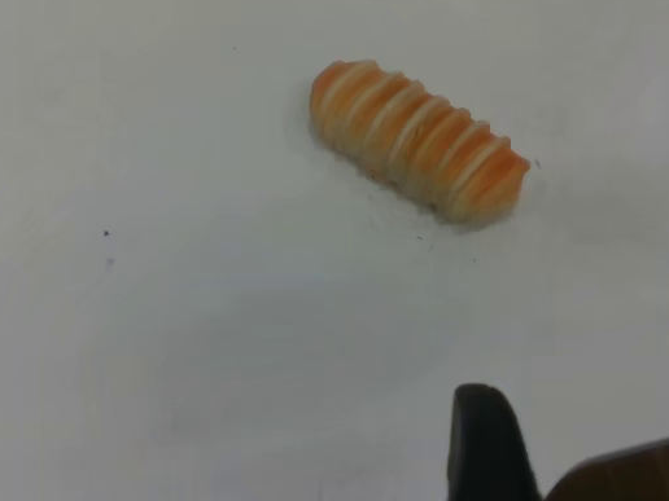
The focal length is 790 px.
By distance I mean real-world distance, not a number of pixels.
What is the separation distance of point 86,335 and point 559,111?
328 millimetres

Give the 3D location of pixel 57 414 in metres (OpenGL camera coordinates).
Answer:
(-0.153, -0.091, -0.440)

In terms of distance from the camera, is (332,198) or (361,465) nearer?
(361,465)

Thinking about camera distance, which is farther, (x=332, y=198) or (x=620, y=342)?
(x=332, y=198)

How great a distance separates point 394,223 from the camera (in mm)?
488

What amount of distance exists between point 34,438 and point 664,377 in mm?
345

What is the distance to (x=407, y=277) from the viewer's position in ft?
1.54

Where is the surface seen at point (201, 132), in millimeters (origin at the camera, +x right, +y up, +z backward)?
(-88, 78, -525)

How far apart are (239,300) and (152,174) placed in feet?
0.36

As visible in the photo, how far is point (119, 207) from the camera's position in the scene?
501mm

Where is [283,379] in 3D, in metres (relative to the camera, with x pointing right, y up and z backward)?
(-0.029, -0.073, -0.444)

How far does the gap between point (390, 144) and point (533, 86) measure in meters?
0.12

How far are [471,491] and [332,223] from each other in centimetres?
39.6

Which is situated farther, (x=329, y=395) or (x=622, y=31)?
(x=622, y=31)

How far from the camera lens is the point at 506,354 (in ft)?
1.46

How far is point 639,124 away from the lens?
0.51m

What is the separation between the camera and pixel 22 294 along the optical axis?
18.72 inches

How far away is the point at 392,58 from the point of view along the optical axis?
54.8 cm

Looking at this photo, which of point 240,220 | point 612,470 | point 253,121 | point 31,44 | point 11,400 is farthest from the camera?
point 31,44

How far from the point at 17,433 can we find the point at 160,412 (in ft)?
0.26

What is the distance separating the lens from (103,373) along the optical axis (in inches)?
17.72

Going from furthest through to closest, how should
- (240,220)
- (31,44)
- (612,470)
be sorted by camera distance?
1. (31,44)
2. (240,220)
3. (612,470)

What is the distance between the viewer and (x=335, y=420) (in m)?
0.43
